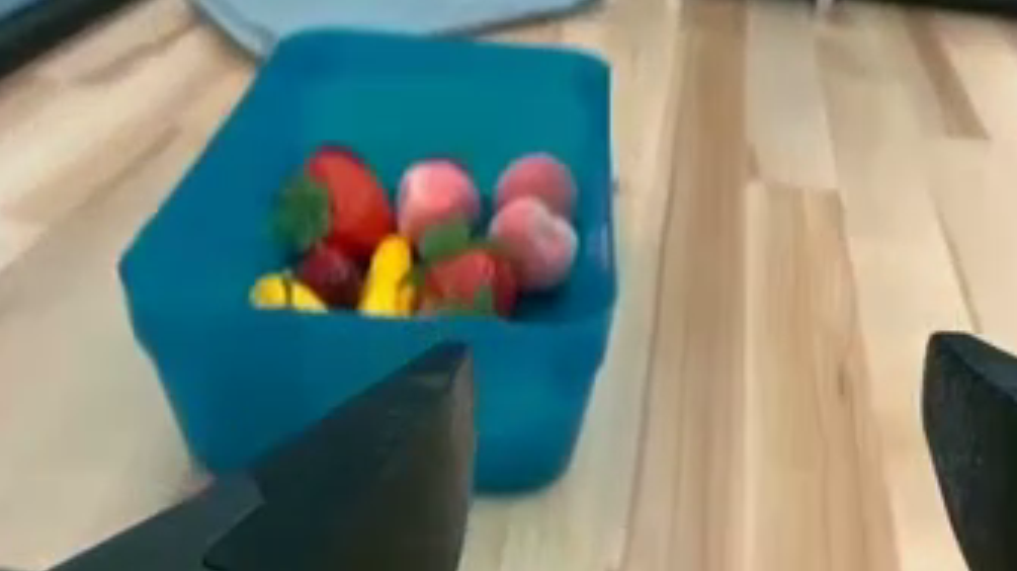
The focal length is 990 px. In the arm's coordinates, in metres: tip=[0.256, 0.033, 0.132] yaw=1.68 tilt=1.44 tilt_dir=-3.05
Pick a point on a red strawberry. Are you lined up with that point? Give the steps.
Red strawberry: at (335, 211)
Where the gripper would land if lowered straight down: below the picture
Offset right in the picture ~ -0.096 m
Offset up in the picture ~ 0.222 m
Picture right, in the arm's axes = (cos(yaw), sin(yaw)) = (cos(1.68), sin(1.68)) = (-0.109, 0.994)
Picture up, in the arm's axes = (-sin(yaw), cos(yaw)) = (-0.994, -0.109)
Move = offset right * picture right + offset up * picture up = -0.096 * (-0.109, 0.994) + 0.222 * (-0.994, -0.109) = (-0.210, -0.120) m
Goal = tip + move = (0.256, 0.033) + (-0.210, -0.120) = (0.046, -0.087) m
Length of the move = sqrt((-0.210)**2 + (-0.120)**2) = 0.242 m
Lined up (within 0.02 m)? 0.242 >= 0.02, so no
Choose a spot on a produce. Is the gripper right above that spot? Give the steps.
Produce: at (538, 241)
Where the gripper would land if lowered straight down: below the picture
Offset right in the picture ~ -0.023 m
Offset up in the picture ~ 0.209 m
Picture right, in the arm's axes = (cos(yaw), sin(yaw)) = (cos(1.68), sin(1.68)) = (-0.109, 0.994)
Picture up, in the arm's axes = (-sin(yaw), cos(yaw)) = (-0.994, -0.109)
Move = offset right * picture right + offset up * picture up = -0.023 * (-0.109, 0.994) + 0.209 * (-0.994, -0.109) = (-0.205, -0.046) m
Goal = tip + move = (0.256, 0.033) + (-0.205, -0.046) = (0.051, -0.013) m
Length of the move = sqrt((-0.205)**2 + (-0.046)**2) = 0.210 m
Lined up (within 0.02 m)? 0.210 >= 0.02, so no
